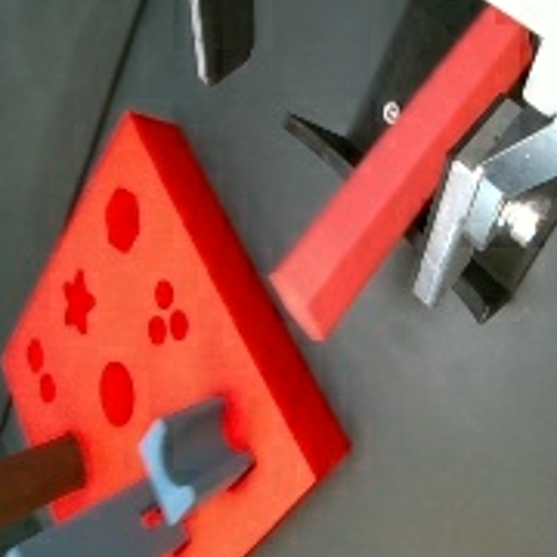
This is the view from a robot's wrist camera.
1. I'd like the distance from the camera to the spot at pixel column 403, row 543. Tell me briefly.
The depth is 29.7 centimetres.
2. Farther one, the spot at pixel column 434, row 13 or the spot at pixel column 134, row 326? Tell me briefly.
The spot at pixel column 134, row 326 is further.
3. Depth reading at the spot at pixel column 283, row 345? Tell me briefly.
Estimated at 32.2 centimetres.
